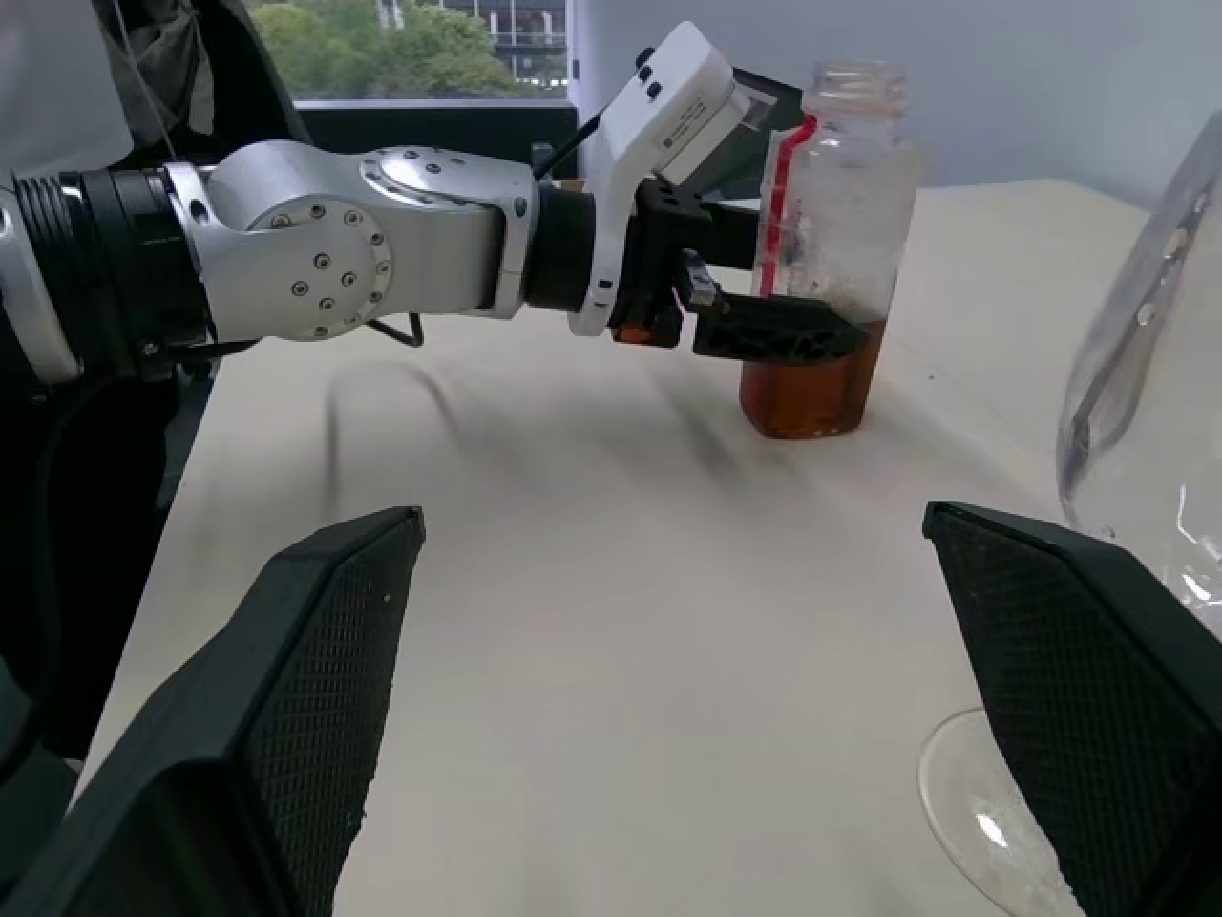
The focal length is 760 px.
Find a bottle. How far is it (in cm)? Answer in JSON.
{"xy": [842, 176], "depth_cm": 31.7}
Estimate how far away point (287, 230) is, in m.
0.263
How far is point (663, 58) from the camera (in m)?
0.290
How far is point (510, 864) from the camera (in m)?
0.203
